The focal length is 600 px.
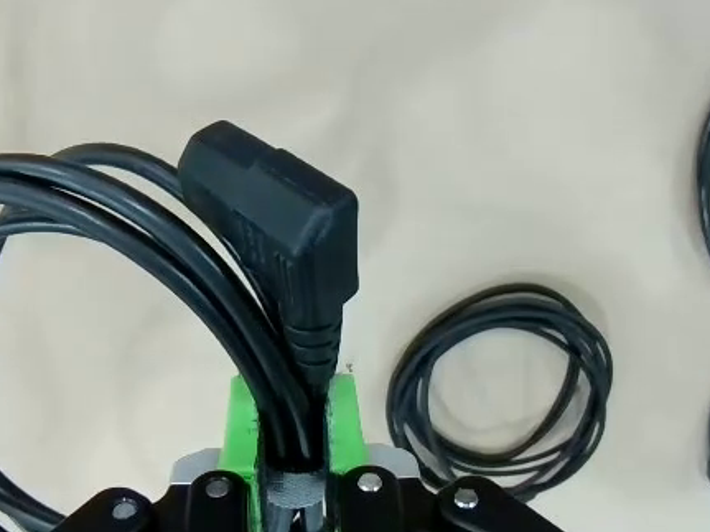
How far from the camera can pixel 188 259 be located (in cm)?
11.6

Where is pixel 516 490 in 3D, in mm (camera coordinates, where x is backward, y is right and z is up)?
(-376, 111, -150)

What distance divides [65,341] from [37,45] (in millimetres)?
178

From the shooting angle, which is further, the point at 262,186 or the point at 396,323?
the point at 396,323

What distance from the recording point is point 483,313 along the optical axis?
12.86 inches

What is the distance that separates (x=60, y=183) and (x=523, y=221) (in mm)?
262

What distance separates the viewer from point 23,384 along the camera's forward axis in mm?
343

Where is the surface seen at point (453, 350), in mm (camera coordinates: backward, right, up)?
(-349, 59, -50)

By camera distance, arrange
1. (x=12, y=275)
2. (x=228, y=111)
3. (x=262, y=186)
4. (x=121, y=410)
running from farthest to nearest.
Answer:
1. (x=121, y=410)
2. (x=12, y=275)
3. (x=228, y=111)
4. (x=262, y=186)

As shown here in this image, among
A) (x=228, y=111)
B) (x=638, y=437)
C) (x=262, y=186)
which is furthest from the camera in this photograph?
(x=638, y=437)

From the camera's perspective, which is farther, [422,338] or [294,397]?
[422,338]

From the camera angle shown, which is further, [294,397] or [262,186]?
[294,397]

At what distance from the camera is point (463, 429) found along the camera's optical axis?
0.368 meters

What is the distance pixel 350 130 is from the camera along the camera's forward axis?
305mm

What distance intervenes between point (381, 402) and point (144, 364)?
146mm

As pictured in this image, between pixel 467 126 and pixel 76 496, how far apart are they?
0.358 m

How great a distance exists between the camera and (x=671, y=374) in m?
0.366

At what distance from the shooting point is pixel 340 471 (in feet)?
0.364

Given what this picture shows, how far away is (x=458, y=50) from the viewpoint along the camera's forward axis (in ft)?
0.966

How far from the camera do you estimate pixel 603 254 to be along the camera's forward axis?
1.100ft

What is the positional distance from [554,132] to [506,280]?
88 mm

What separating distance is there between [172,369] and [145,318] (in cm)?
3.6

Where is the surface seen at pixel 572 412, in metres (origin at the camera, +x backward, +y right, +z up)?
(-0.369, 0.145, -0.096)
